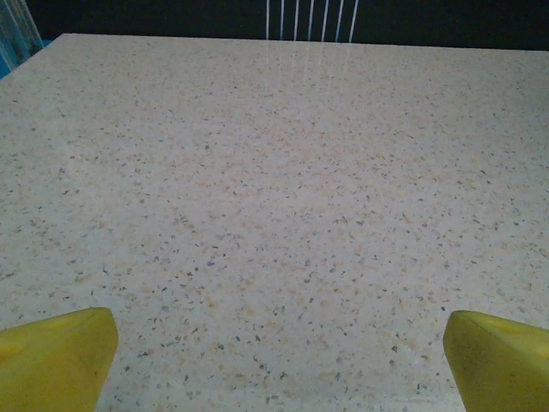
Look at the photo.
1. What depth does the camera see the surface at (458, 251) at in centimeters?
19.5
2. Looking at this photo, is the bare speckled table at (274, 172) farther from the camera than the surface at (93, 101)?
No
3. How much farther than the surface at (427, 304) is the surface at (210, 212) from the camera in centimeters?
4.1
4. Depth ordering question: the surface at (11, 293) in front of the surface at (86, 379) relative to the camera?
No
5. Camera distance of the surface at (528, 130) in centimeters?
29.6
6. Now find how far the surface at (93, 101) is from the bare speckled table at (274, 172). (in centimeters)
19.3
